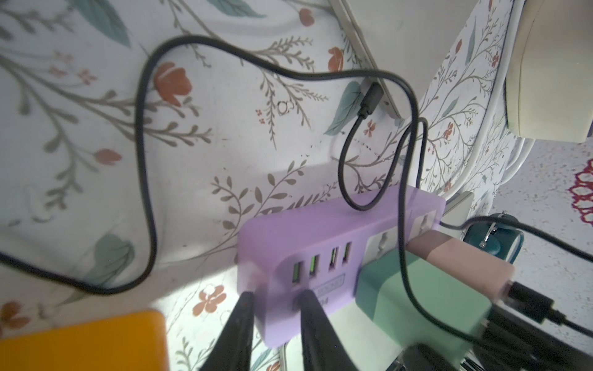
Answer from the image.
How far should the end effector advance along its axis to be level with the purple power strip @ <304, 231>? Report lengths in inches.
0.6 in.

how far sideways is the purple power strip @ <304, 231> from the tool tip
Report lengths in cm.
Right: 1.0 cm.

